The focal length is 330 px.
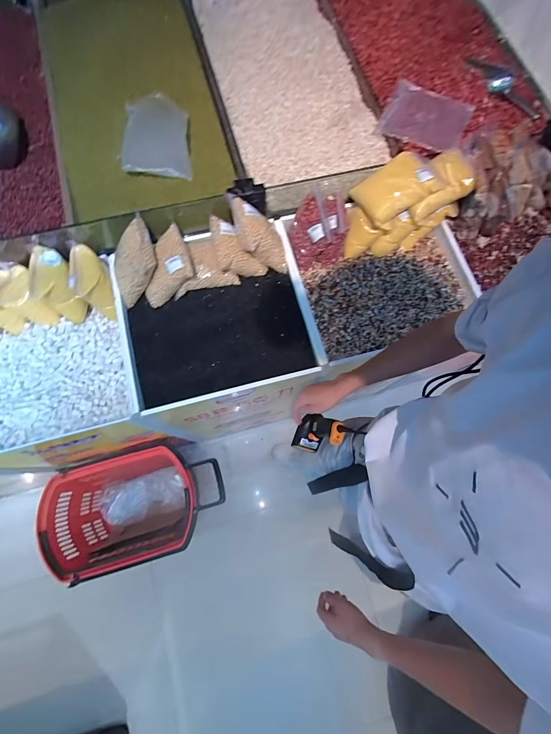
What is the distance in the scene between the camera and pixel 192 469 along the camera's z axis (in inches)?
41.85

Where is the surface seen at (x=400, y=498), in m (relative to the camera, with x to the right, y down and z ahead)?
(0.163, 0.172, 0.427)

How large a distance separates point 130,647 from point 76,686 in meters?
0.19

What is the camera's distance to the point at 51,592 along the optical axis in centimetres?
126.8

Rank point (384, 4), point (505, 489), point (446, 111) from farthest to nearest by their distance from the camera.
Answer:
point (384, 4) → point (446, 111) → point (505, 489)

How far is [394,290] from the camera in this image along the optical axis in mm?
822

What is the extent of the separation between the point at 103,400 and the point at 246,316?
382 mm

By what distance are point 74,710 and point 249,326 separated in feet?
4.87

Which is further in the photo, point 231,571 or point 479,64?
point 231,571

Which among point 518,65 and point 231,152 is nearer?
point 231,152

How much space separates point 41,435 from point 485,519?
30.89 inches

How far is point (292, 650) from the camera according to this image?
1452 millimetres

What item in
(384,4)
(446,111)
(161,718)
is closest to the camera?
(446,111)

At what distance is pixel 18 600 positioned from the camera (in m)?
1.23

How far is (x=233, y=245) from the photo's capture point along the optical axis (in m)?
0.73

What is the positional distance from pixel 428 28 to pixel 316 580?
1.98 meters

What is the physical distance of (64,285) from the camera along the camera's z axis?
0.72m

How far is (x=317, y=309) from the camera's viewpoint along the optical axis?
808mm

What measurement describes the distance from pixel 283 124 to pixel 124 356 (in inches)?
26.71

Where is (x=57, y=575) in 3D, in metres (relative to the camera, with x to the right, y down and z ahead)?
(-0.635, 0.608, 0.952)

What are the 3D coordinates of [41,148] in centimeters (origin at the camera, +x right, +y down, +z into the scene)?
(-54.3, -50.7, 75.9)

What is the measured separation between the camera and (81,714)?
3.723 ft

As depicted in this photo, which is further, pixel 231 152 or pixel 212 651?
pixel 212 651
